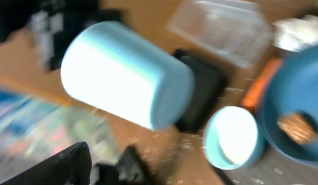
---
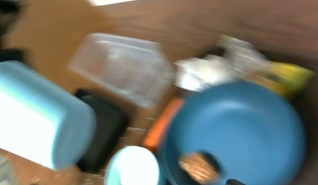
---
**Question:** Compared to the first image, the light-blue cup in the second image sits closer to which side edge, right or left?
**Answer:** left

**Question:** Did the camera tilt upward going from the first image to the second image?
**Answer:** yes

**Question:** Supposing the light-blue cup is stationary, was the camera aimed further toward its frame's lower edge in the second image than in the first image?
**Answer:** no

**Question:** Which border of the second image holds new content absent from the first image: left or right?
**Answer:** right

